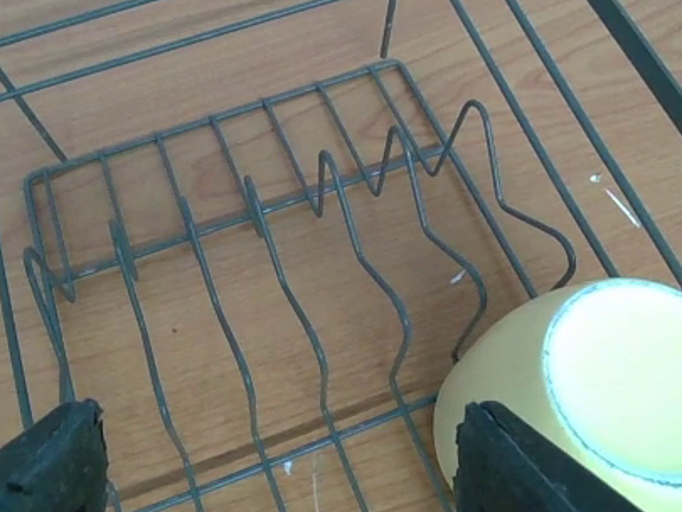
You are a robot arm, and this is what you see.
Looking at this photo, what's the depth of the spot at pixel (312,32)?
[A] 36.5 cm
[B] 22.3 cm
[A] 36.5 cm
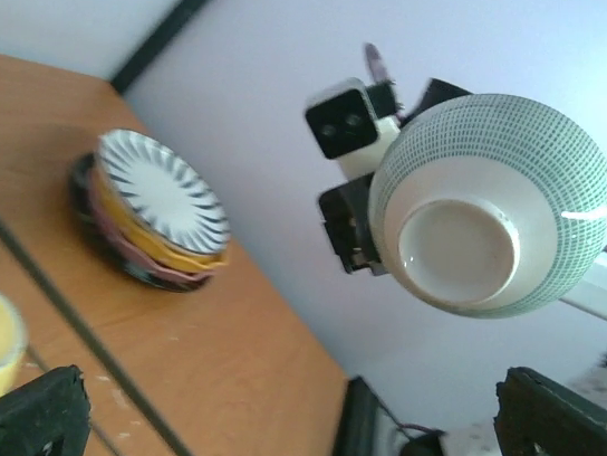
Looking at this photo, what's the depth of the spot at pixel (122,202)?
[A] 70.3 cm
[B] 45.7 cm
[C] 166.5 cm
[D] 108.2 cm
[B] 45.7 cm
